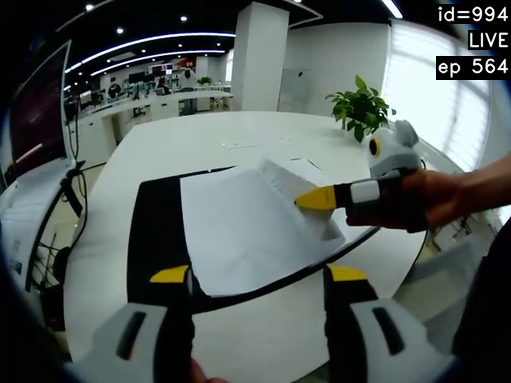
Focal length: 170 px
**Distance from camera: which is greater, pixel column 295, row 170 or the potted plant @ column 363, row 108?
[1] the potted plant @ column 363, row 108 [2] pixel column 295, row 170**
1

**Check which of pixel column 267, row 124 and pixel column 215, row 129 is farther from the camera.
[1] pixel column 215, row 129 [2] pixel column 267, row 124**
2

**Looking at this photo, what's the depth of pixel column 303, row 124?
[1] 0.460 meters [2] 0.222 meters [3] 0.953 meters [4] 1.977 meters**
3

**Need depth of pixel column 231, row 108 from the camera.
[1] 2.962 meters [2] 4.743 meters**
1

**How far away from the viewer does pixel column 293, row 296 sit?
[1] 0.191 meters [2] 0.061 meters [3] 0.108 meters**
1

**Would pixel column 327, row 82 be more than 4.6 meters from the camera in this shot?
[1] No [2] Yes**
1

